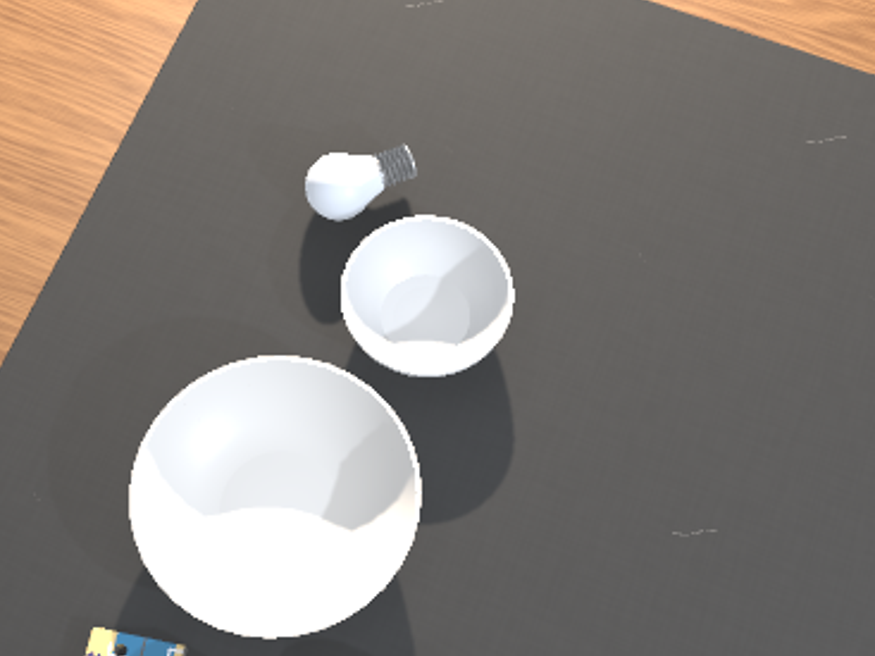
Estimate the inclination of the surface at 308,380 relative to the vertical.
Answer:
approximately 34 deg
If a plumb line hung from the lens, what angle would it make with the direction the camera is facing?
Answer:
approximately 23 deg
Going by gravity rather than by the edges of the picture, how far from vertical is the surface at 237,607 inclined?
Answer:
approximately 43 deg
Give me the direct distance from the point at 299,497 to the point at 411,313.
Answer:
approximately 154 mm
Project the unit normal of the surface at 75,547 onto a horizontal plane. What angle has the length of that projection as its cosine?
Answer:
approximately 90 deg
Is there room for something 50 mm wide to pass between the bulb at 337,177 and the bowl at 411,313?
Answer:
no
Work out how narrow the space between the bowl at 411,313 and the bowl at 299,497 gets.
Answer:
approximately 20 mm
